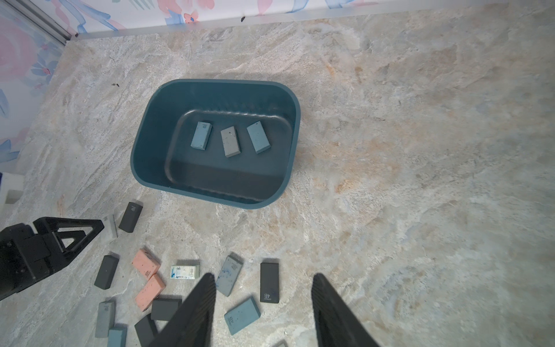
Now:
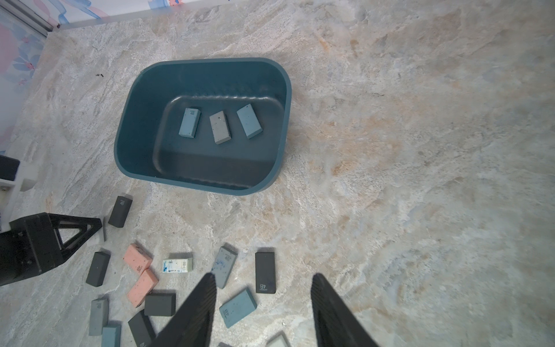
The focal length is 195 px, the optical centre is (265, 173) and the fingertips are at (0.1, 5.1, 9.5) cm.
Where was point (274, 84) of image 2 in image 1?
[283, 105]
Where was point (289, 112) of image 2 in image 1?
[297, 133]
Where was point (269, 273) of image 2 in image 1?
[273, 283]
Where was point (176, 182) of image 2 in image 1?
[187, 193]
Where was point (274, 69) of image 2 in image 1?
[284, 92]
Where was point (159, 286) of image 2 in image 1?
[166, 292]
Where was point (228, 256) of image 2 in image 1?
[235, 265]
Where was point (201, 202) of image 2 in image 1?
[209, 211]
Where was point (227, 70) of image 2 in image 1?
[240, 91]
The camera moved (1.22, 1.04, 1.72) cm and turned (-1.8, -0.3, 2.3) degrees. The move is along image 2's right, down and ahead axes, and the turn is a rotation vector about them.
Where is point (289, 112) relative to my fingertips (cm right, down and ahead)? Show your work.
Same point in image 1: (297, 133)
Lens distortion: small, but non-square pixels can throw off triangulation
Depth ≈ 22.1 cm
Right of the camera ≈ 2.7 cm
Down from the camera ≈ -6.4 cm
Offset = (right, down, depth) − fingertips = (2.7, -6.4, 22.1) − (0.1, 5.1, 9.5) = (2.6, -11.5, 12.6) cm
Between the fingers? no
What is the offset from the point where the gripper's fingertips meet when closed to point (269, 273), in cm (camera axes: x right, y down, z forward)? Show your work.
Same point in image 1: (273, 283)
Lens distortion: small
With the camera's turn undone = (273, 283) rotated by (1.8, 0.3, -2.3) degrees = (278, 275)
Disparity in x = 278 − 269 = 9 px, too small to triangulate
Depth ≈ 24.5 cm
Right of the camera ≈ 0.6 cm
Down from the camera ≈ 11.8 cm
Offset = (right, down, depth) − fingertips = (0.6, 11.8, 24.5) − (0.1, 5.1, 9.5) = (0.5, 6.7, 15.0) cm
Between the fingers? no
